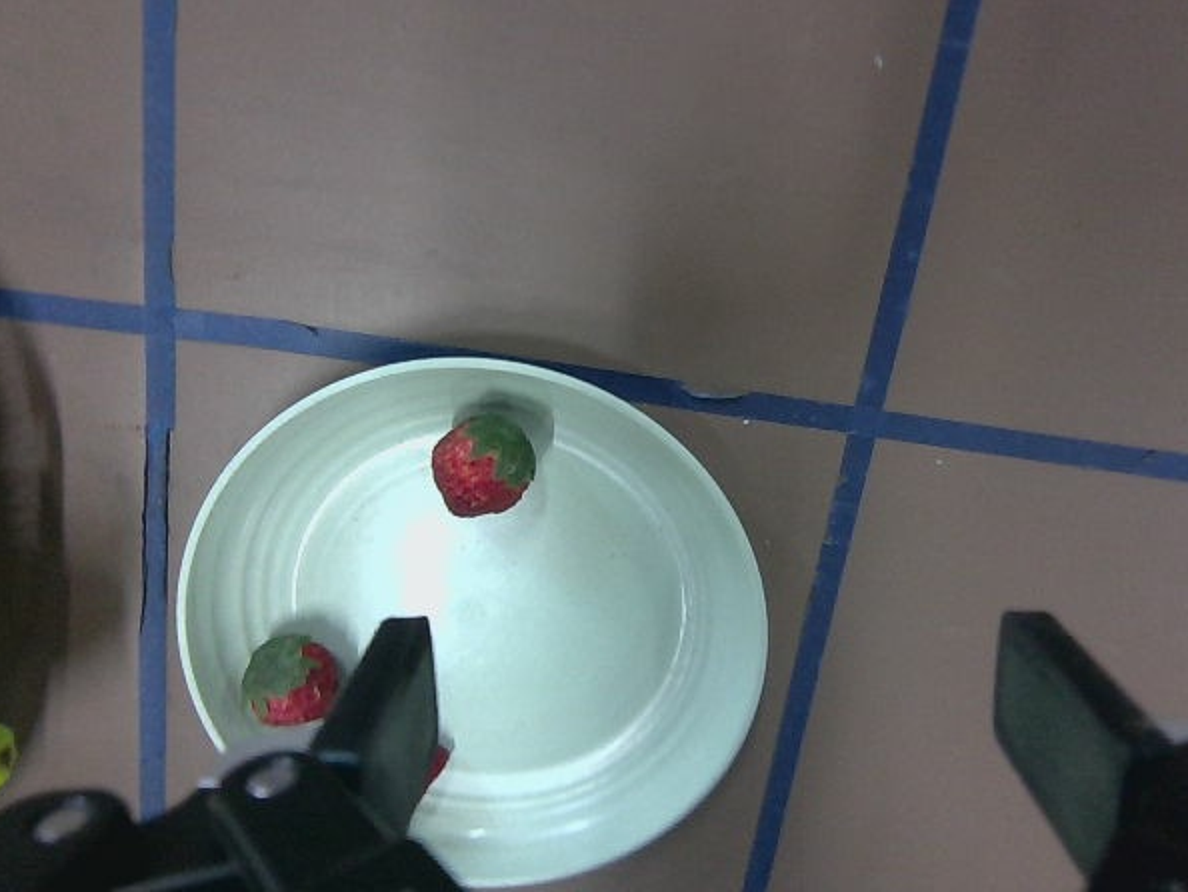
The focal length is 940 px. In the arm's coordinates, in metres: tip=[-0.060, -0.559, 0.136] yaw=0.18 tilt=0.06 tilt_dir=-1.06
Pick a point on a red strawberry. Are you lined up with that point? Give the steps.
Red strawberry: pixel (485, 461)
Where the gripper would land: (681, 399)
Error right in the picture ≈ -0.062 m
Error up in the picture ≈ -0.009 m
Picture right, in the arm's axes = (cos(yaw), sin(yaw)) = (cos(0.18), sin(0.18)) = (0.984, 0.179)
Picture up, in the arm's axes = (-sin(yaw), cos(yaw)) = (-0.179, 0.984)
Move = error right * picture right + error up * picture up = -0.062 * (0.984, 0.179) + (-0.009) * (-0.179, 0.984) = (-0.059, -0.020) m
New position = tip + move = (-0.060, -0.559) + (-0.059, -0.020) = (-0.119, -0.579) m
Distance to move = sqrt((-0.059)^2 + (-0.020)^2) = 0.062 m
Lined up (within 0.02 m)? 0.062 >= 0.02, so no
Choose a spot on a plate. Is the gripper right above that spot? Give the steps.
Plate: pixel (597, 611)
Where the gripper would land: (681, 399)
Error right in the picture ≈ -0.031 m
Error up in the picture ≈ -0.074 m
Picture right, in the arm's axes = (cos(yaw), sin(yaw)) = (cos(0.18), sin(0.18)) = (0.984, 0.179)
Picture up, in the arm's axes = (-sin(yaw), cos(yaw)) = (-0.179, 0.984)
Move = error right * picture right + error up * picture up = -0.031 * (0.984, 0.179) + (-0.074) * (-0.179, 0.984) = (-0.017, -0.078) m
New position = tip + move = (-0.060, -0.559) + (-0.017, -0.078) = (-0.077, -0.637) m
Distance to move = sqrt((-0.017)^2 + (-0.078)^2) = 0.080 m
Lined up (within 0.02 m)? 0.080 >= 0.02, so no
